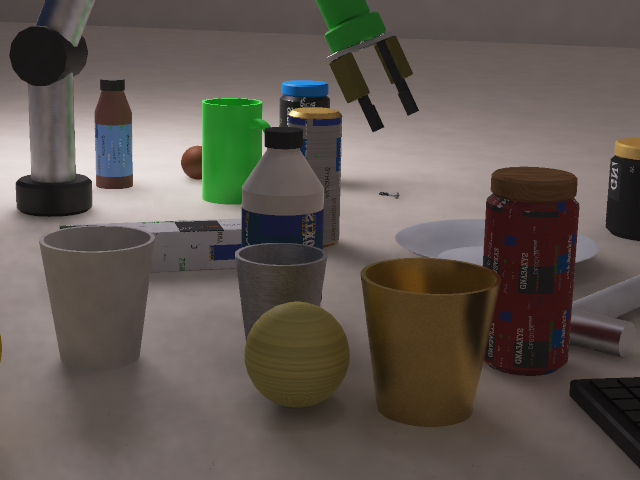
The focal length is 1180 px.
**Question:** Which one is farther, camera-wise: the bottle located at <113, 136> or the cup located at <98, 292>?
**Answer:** The bottle

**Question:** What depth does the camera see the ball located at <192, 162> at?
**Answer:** About 1.483m

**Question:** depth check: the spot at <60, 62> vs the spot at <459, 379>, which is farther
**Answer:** The spot at <60, 62>

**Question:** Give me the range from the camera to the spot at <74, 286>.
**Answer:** About 0.801m

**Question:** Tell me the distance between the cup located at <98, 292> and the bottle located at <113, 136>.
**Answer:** About 0.645m

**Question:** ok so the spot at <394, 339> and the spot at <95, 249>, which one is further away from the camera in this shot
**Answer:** The spot at <95, 249>

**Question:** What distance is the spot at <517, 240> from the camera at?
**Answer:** About 0.803m

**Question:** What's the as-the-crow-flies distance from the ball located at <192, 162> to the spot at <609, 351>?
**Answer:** About 0.740m

